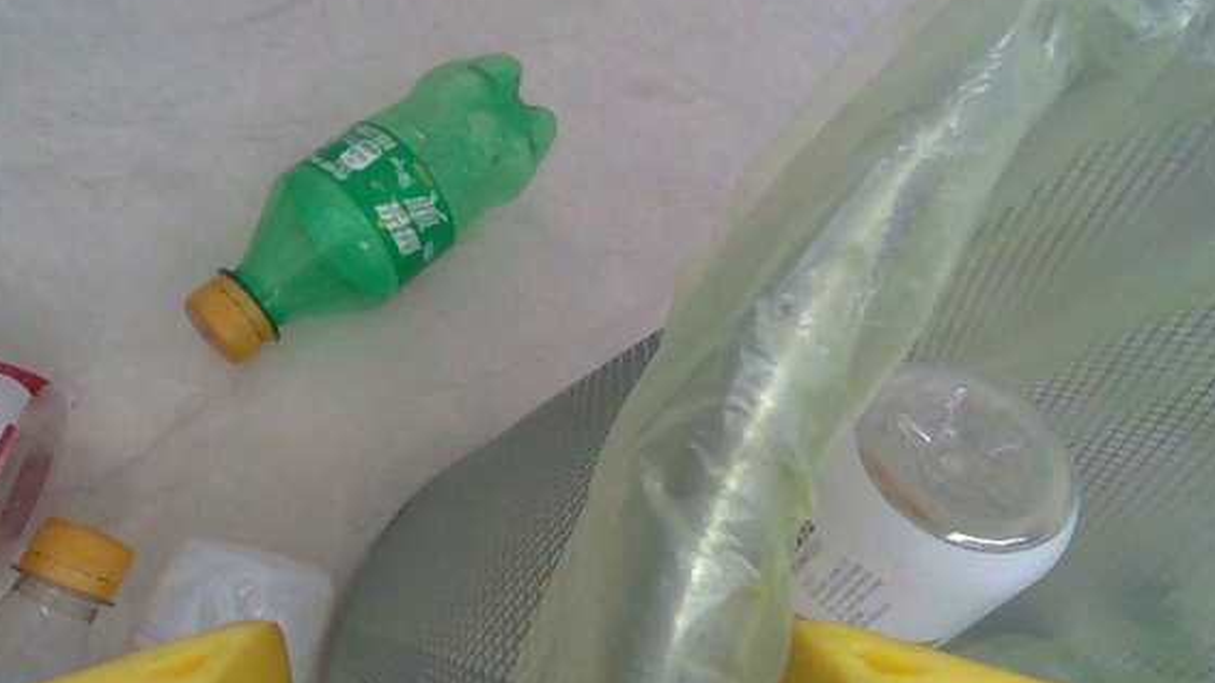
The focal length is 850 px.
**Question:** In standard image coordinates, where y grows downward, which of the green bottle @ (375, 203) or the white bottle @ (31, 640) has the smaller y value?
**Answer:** The green bottle.

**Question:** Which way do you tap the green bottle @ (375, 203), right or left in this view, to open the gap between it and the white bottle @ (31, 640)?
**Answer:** Right.

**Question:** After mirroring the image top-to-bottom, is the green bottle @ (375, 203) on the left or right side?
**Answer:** Left.

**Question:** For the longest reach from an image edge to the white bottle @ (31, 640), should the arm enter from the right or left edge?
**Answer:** Right.

